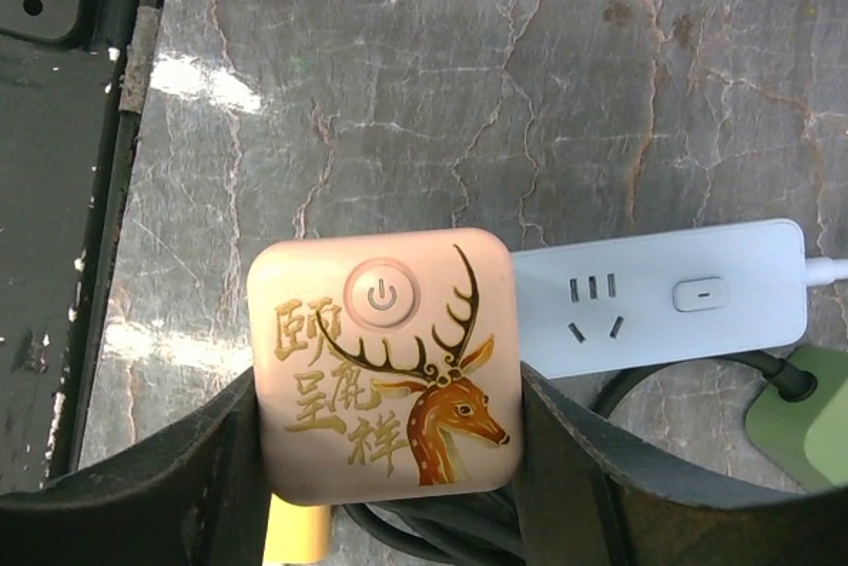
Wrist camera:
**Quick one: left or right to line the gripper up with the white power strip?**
right

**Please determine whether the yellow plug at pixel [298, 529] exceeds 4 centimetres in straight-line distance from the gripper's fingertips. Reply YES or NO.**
YES

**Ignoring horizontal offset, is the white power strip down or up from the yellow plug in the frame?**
up

